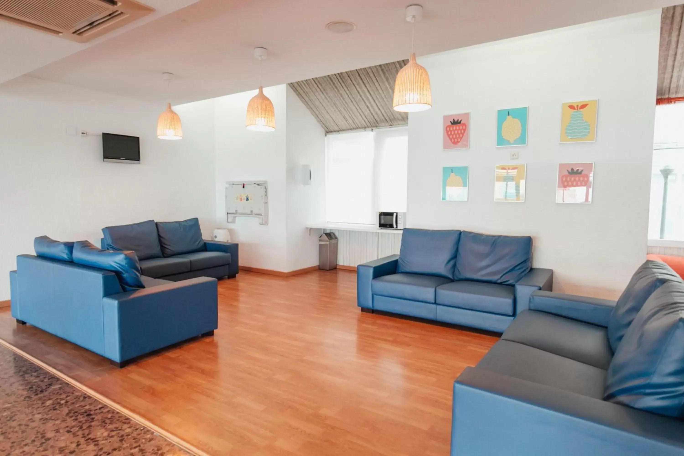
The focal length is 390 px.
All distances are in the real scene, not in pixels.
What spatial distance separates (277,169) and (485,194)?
10.6 ft

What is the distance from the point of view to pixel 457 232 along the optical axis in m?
4.39

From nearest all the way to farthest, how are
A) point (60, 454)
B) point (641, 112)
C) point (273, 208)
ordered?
point (60, 454) < point (641, 112) < point (273, 208)

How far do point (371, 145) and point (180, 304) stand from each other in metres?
4.14

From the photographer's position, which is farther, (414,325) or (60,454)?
(414,325)

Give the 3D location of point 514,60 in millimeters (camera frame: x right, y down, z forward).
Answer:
(1862, -1815, 4199)

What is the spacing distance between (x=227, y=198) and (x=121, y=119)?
6.65 ft

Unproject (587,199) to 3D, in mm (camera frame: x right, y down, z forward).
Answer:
(2469, -290, 3896)

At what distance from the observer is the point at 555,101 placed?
401cm

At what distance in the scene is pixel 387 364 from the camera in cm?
303

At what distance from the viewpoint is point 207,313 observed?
351 cm

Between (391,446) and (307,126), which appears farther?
(307,126)

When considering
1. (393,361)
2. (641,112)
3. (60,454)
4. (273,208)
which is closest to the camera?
(60,454)

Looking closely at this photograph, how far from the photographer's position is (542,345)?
2.29 metres

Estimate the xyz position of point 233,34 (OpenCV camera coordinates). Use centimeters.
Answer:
(-89, -159, 318)

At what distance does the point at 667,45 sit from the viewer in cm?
400

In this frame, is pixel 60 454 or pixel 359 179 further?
pixel 359 179

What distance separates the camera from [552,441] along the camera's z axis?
4.57 feet

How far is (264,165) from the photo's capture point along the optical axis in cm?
634

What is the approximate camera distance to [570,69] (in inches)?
154

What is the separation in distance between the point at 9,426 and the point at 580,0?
4.39m

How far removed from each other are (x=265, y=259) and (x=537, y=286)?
4284 millimetres

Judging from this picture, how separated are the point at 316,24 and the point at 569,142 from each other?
278 cm
